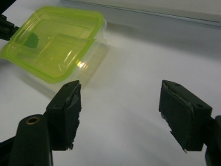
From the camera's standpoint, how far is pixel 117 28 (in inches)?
9.48

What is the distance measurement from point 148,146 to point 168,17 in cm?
17.5

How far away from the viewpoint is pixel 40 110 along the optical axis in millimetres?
216

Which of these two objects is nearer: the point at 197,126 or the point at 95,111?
the point at 197,126

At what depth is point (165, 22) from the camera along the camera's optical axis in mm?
213

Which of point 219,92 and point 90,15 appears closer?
point 219,92

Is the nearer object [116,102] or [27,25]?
[116,102]

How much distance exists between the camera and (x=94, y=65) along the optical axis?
22.0 centimetres

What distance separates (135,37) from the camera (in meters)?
0.220

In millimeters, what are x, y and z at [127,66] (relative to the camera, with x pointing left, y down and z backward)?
(-23, -22, -200)

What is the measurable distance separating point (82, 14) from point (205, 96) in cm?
18.5

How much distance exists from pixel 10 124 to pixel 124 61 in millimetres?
194

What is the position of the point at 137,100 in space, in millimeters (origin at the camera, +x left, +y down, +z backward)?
(-31, 20, -174)

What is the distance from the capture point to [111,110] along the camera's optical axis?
17.9 centimetres

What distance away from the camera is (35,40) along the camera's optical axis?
9.21 inches

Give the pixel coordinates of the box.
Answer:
(52, 45)

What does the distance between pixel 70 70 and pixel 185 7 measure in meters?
0.169

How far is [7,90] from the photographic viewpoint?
0.859ft
